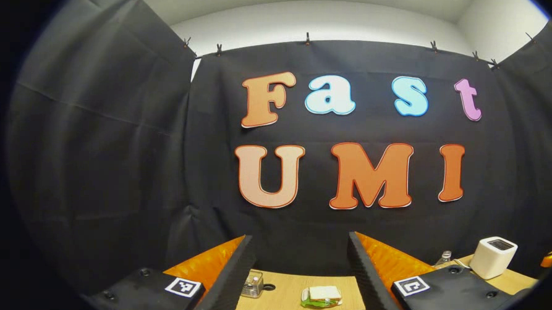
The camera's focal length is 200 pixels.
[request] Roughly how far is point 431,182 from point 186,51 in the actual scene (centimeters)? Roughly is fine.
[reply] Roughly 146 cm.
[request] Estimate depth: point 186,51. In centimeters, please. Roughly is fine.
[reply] The depth is 88 cm.
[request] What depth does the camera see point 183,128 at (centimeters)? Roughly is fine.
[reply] Close to 90 cm.
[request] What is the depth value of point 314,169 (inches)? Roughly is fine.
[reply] Looks like 32 in.
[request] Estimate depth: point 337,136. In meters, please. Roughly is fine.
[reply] The depth is 0.82 m.
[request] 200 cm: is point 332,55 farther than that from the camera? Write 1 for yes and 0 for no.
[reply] 0
